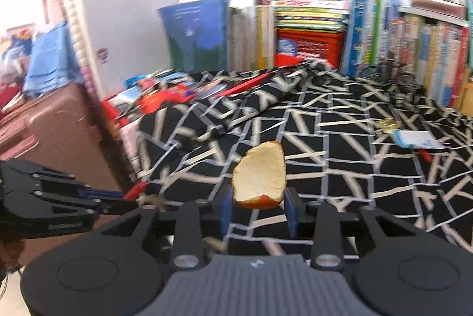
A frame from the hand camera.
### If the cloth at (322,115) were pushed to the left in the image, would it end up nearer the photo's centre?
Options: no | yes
yes

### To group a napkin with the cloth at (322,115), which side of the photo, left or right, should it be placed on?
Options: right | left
right

